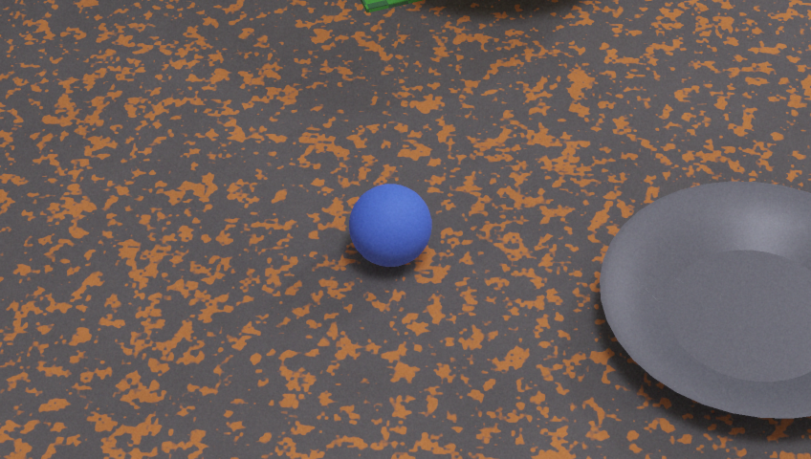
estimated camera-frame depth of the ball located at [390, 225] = 0.791 meters
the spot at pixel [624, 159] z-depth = 0.870 meters
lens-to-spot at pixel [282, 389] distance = 0.768 meters
